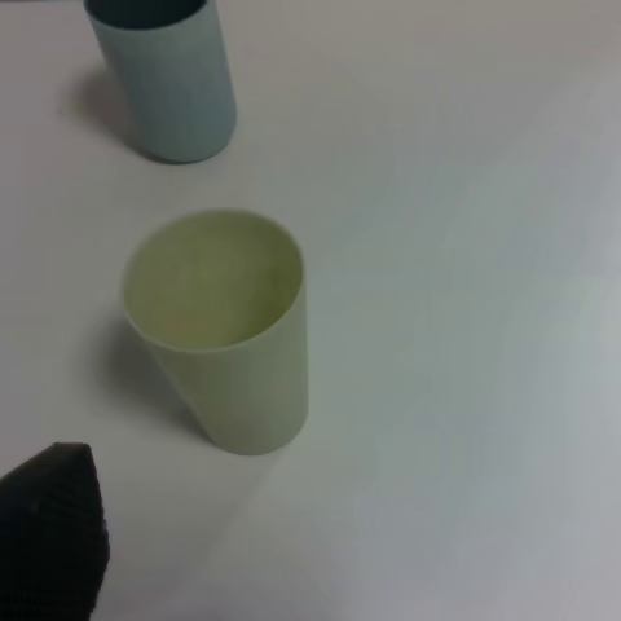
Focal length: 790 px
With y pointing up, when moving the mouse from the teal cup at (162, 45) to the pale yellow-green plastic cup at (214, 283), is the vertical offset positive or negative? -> Negative.
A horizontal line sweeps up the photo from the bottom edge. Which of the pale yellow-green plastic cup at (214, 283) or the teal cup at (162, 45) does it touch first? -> The pale yellow-green plastic cup.
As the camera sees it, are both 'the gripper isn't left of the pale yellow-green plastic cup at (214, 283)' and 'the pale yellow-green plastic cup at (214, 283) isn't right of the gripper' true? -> Yes.
